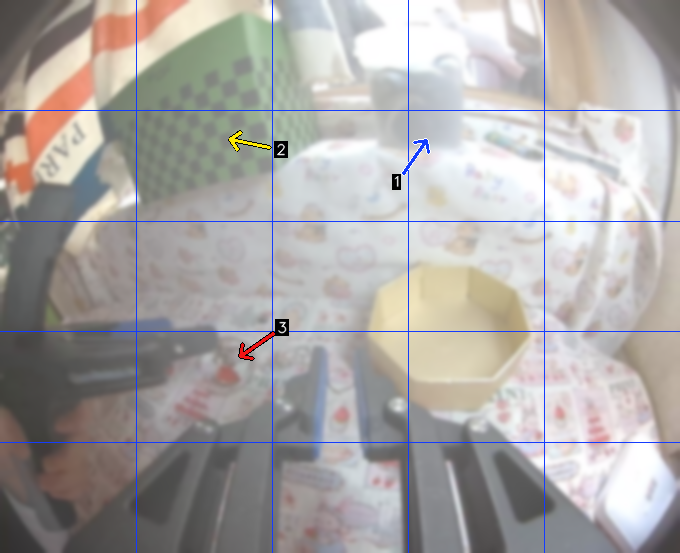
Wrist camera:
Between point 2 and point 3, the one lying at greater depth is point 3.
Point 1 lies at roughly 0.175 meters from the camera.
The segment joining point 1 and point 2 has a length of 0.152 meters.
